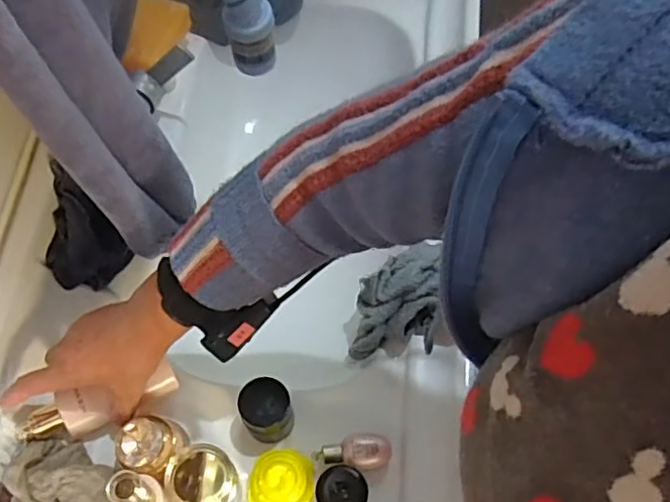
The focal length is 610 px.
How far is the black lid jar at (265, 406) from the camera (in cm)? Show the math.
Opposite edges: (265, 376), (265, 443)
Real size ≈ 6.5 cm
Apparent size = 443 − 376 = 67 px
Depth = focal length × real size / apparent size = 610 × 6.5 / 67 = 59.2 cm
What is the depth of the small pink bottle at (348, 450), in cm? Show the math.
Opposite edges: (315, 453), (391, 453)
Real size ≈ 7.4 cm
Apparent size = 391 − 315 = 76 px
Depth = focal length × real size / apparent size = 610 × 7.4 / 76 = 59.4 cm
